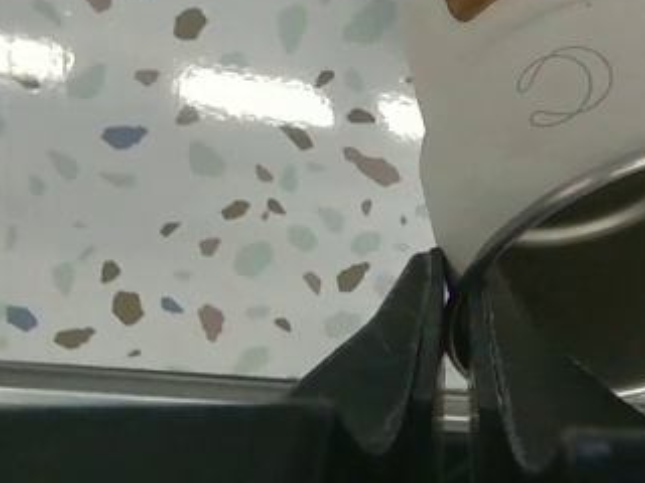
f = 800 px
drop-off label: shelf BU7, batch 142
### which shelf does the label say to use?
shelf BU7

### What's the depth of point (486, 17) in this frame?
0.142 m

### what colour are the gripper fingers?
black or very dark grey

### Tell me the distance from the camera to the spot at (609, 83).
0.118 m

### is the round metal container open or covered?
It's open at the top.

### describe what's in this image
A dark two-finger gripper is at the rim of a round metal container, above a white terrazzo-patterned surface and a pale sheet with a squiggle on it.

